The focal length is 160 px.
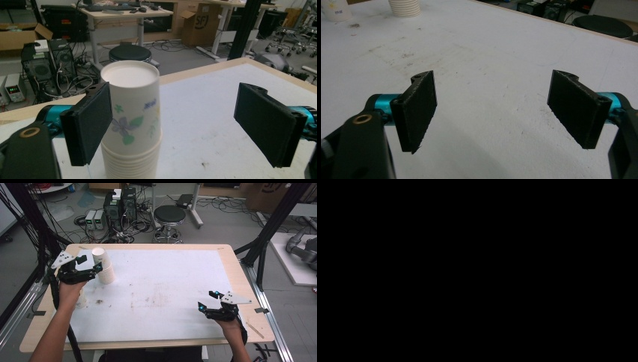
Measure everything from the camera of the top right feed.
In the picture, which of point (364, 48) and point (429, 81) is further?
point (364, 48)

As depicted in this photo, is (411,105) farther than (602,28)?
No

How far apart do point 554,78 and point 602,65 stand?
0.24 meters

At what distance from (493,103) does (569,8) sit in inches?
83.79

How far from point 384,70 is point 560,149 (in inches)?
10.58

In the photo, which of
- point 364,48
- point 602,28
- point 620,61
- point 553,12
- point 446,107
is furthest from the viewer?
point 553,12

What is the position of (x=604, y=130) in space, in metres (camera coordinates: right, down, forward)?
(0.142, 0.047, 0.183)

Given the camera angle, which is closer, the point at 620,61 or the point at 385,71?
the point at 385,71

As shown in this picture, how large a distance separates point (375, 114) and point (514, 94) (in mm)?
180

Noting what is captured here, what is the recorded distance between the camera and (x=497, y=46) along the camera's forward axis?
0.32 m

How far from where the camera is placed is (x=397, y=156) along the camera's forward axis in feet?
0.52

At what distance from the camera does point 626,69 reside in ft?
0.88

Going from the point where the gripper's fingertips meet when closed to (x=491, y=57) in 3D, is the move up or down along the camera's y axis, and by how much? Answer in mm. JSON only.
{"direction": "up", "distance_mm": 62}

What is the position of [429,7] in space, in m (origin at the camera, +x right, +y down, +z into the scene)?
(-0.148, -0.244, 0.484)

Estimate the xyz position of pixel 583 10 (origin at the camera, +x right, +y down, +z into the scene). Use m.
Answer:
(1.471, -1.116, 2.287)

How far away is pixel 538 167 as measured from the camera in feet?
0.50

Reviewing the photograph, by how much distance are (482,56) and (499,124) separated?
145 millimetres

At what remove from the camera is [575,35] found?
35.8 cm

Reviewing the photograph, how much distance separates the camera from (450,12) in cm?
45.8

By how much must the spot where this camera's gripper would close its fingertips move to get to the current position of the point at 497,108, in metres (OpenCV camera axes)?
(0.014, 0.018, 0.092)

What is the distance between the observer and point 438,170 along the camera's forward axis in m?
0.15

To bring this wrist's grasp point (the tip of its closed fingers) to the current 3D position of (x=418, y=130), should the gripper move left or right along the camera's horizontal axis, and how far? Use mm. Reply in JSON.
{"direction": "left", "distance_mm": 40}

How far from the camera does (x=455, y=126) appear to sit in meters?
0.18

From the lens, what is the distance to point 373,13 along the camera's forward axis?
0.45 m

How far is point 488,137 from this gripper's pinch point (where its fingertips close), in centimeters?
7.7

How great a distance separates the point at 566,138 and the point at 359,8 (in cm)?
60.7

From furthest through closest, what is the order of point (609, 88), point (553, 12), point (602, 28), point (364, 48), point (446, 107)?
1. point (553, 12)
2. point (602, 28)
3. point (364, 48)
4. point (609, 88)
5. point (446, 107)
